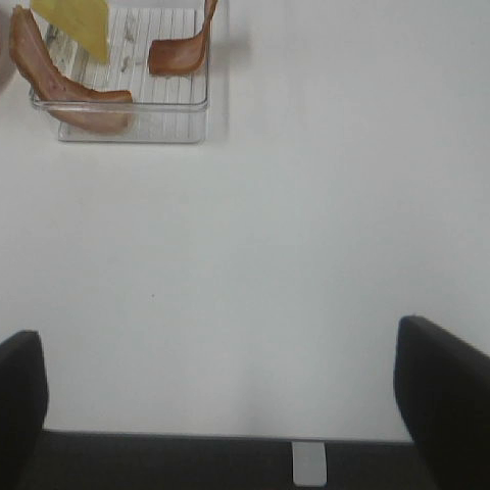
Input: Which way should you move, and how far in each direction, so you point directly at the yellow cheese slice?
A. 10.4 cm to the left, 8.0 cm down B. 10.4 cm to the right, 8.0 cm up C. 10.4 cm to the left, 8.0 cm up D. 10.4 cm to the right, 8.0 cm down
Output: C
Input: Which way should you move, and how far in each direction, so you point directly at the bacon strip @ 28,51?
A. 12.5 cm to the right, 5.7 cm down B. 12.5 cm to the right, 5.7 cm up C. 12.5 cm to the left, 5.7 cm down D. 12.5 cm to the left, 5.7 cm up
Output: D
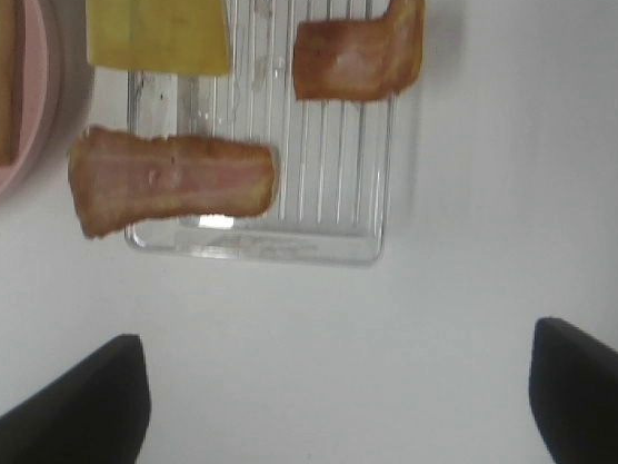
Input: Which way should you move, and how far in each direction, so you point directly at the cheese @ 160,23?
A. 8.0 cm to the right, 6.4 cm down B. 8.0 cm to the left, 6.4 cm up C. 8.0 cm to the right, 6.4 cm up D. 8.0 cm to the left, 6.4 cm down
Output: B
